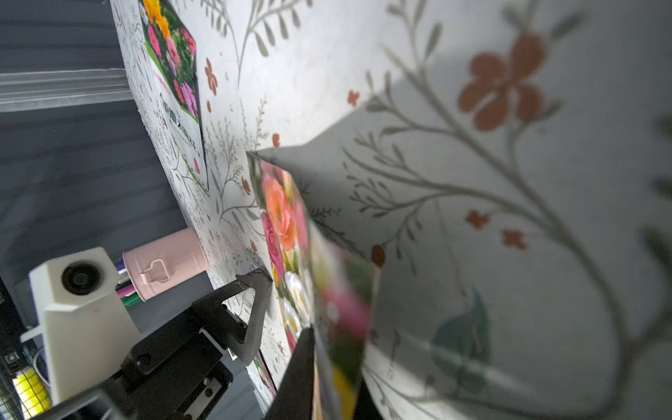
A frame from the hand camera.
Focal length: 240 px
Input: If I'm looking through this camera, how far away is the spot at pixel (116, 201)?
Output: approx. 510mm
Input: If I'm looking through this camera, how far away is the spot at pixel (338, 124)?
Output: approx. 69mm
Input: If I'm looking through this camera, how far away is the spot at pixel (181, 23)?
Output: approx. 138mm
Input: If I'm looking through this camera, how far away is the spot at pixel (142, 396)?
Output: approx. 135mm
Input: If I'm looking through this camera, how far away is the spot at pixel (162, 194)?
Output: approx. 553mm
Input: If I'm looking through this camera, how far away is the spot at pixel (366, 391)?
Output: approx. 66mm
